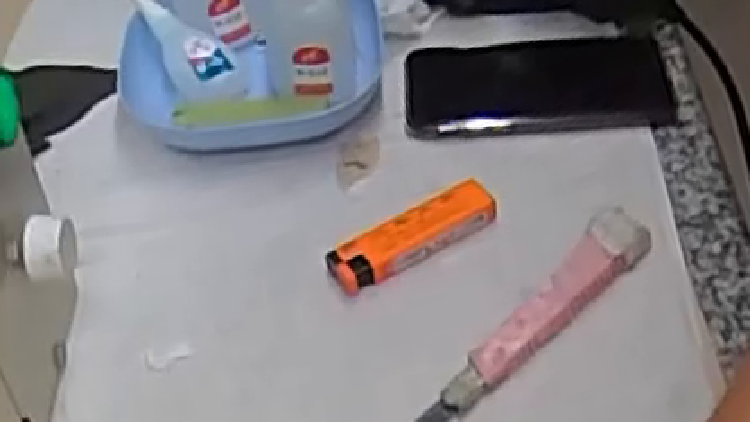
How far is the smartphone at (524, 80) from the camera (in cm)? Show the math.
Edge pixels: (405, 94), (671, 79)
Actual size across the view ≈ 14.1 cm
Apparent size = √((671 - 405)² + (94 - 79)²) = 266 px
Focal length ≈ 1170 px
Depth = focal length × actual size / apparent size = 1170 × 14.1 / 266 = 62.0 cm
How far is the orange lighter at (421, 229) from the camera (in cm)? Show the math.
Edge pixels: (331, 277), (491, 193)
Actual size across the view ≈ 8.3 cm
Apparent size = √((491 - 331)² + (277 - 193)²) = 181 px
Depth = focal length × actual size / apparent size = 1170 × 8.3 / 181 = 53.7 cm
